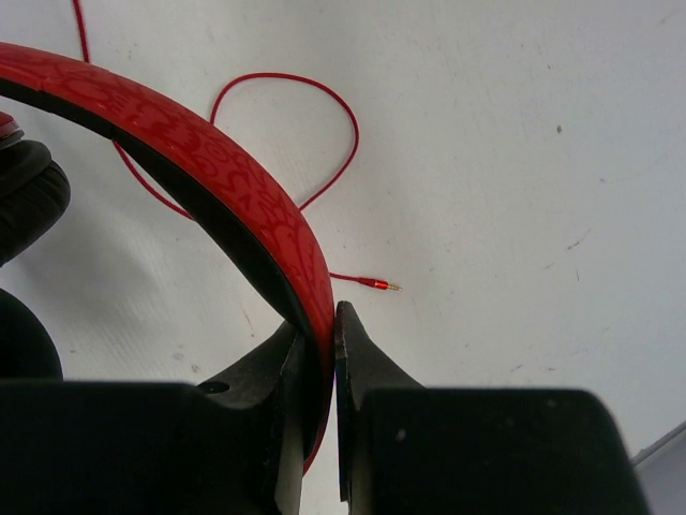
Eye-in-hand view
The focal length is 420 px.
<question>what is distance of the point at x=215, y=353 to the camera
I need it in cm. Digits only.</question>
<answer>31.6</answer>
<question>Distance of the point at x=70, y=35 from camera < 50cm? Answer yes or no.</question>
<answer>yes</answer>
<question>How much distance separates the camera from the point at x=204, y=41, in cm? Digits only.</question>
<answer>28.5</answer>
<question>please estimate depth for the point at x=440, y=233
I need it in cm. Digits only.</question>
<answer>36.2</answer>
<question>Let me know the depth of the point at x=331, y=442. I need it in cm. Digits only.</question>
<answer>35.6</answer>
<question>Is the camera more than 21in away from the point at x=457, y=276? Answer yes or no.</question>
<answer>no</answer>
